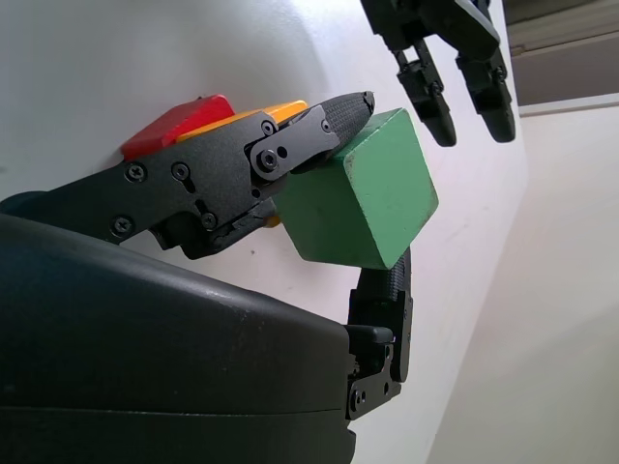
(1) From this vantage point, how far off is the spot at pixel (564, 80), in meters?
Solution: About 1.561 meters
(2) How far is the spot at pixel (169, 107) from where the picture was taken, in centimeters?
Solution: About 23.0 centimeters
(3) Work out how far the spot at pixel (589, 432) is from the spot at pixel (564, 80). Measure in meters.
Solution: About 1.486 meters
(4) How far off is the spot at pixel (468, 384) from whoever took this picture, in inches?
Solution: About 26.7 inches
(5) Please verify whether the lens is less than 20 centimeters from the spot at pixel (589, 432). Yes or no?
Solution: No
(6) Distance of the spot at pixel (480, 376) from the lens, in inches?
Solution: About 26.9 inches
